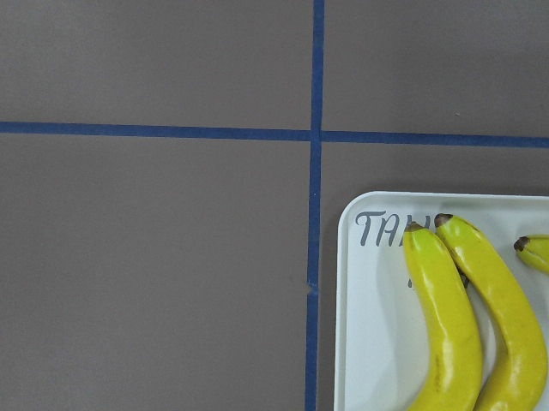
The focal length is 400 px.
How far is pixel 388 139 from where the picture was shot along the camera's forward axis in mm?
357

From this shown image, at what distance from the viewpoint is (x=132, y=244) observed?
13.82 inches

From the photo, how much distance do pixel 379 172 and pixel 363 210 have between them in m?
0.04

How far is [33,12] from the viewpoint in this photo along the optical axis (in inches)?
13.88

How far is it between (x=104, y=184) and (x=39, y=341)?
0.15 m

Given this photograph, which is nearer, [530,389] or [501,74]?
[530,389]

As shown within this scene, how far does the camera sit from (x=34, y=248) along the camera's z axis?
0.35 meters

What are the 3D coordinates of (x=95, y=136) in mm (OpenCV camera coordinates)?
(-158, -63, 352)

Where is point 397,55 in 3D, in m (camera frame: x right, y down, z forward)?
(0.110, -0.138, 0.359)

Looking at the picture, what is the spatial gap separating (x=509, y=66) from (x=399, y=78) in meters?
0.10

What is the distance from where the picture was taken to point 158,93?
13.91 inches

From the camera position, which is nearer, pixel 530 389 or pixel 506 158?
pixel 530 389

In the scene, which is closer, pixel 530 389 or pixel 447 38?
pixel 530 389

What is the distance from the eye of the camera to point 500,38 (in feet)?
1.18

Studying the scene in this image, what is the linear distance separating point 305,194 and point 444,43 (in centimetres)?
18.6

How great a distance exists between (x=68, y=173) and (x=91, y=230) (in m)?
0.06

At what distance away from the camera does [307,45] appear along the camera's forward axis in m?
0.36

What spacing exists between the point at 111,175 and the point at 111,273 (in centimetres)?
8.6

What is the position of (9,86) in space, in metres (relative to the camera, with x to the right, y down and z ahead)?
(-0.235, -0.108, 0.351)

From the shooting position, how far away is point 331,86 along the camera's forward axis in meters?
0.36

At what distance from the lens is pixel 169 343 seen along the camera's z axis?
350 mm
